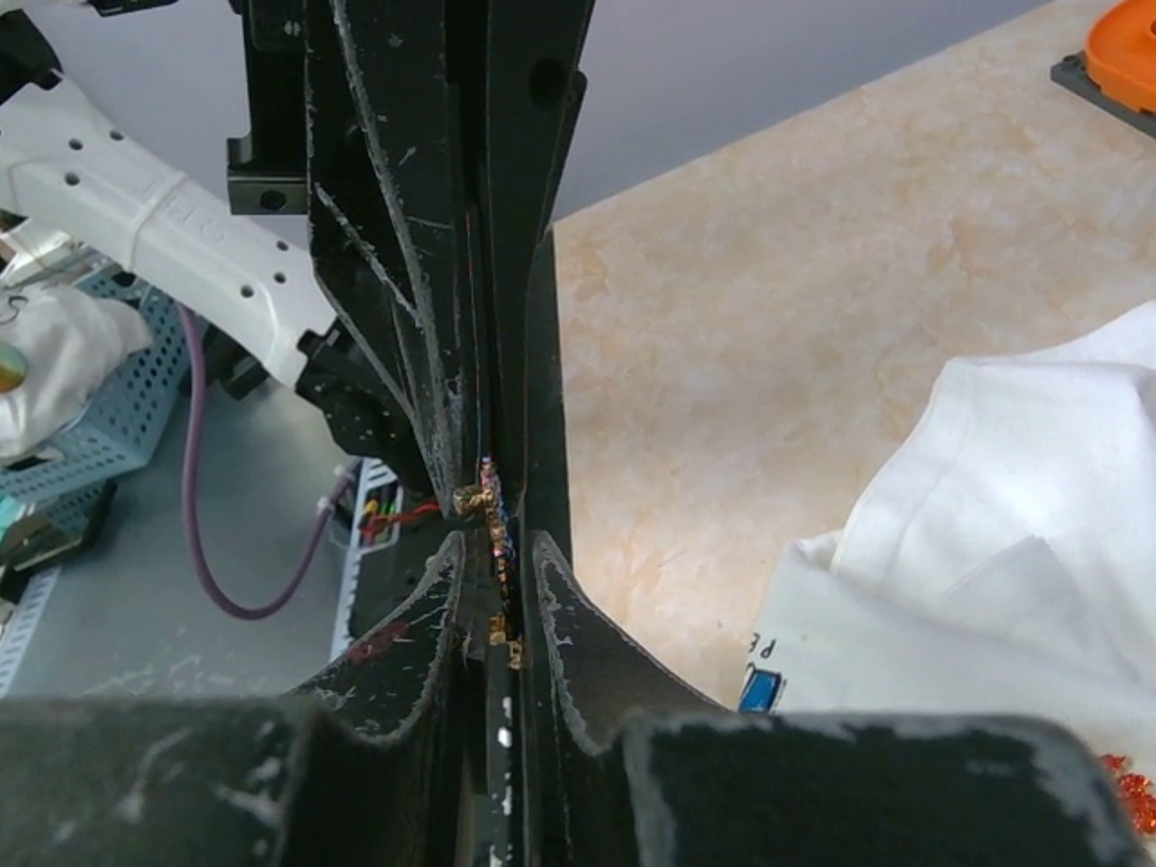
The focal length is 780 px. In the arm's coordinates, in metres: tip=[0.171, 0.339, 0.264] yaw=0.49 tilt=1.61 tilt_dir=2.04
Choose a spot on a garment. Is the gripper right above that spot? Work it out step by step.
Garment: at (1066, 501)
Going straight down, the gripper lands at: (507, 546)
Gap right in the image ≈ 0.150 m
Gap up in the image ≈ 0.111 m
Image right, in the arm's axes = (cos(yaw), sin(yaw)) = (cos(0.49), sin(0.49)) = (0.882, 0.471)
Image up, in the arm's axes = (-sin(yaw), cos(yaw)) = (-0.471, 0.882)
Move = gap right * image right + gap up * image up = 0.150 * (0.882, 0.471) + 0.111 * (-0.471, 0.882) = (0.080, 0.169) m
Target = tip + move = (0.171, 0.339) + (0.080, 0.169) = (0.251, 0.508) m
Distance to move = sqrt(0.080^2 + 0.169^2) = 0.187 m
Lined up (within 0.02 m)? 0.187 >= 0.02, so no
